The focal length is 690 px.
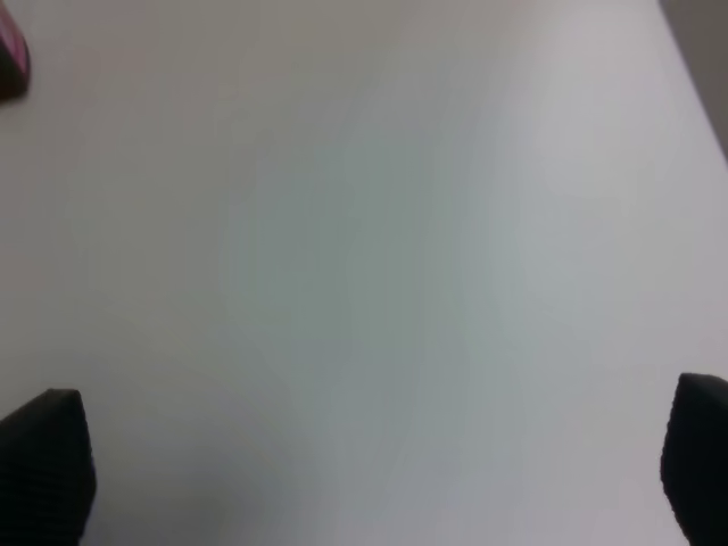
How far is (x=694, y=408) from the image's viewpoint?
0.376 feet

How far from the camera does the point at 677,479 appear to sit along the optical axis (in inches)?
4.72

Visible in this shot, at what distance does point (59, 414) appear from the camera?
0.11 metres

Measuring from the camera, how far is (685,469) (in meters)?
0.12

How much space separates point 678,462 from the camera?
0.12 m

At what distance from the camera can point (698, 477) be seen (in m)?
0.11

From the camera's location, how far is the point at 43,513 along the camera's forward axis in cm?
10.1
